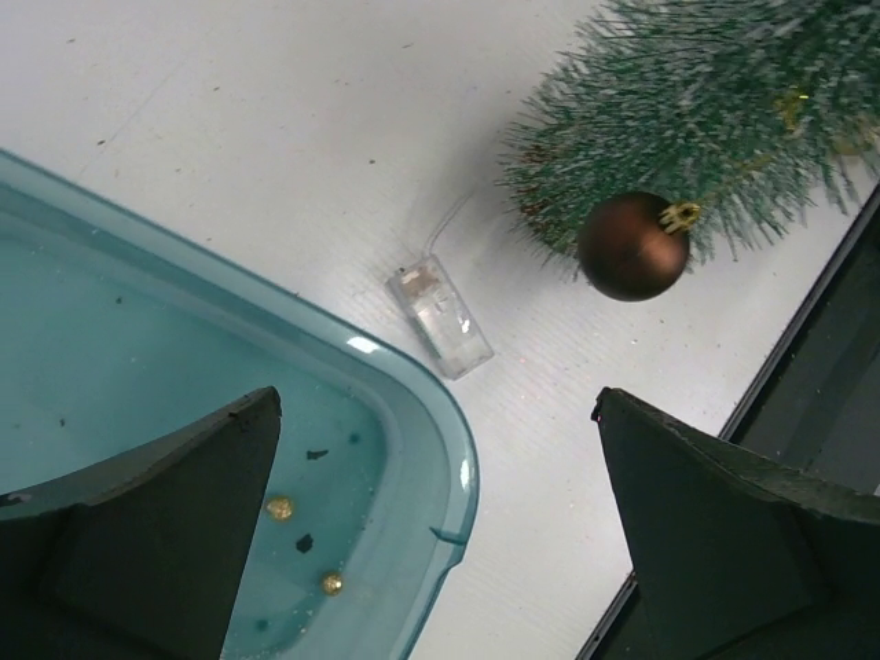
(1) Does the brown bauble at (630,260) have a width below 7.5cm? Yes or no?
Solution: yes
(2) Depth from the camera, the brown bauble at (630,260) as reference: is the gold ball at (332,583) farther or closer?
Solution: farther
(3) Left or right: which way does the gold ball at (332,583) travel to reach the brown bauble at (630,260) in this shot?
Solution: right
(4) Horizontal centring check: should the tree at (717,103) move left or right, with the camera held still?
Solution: left
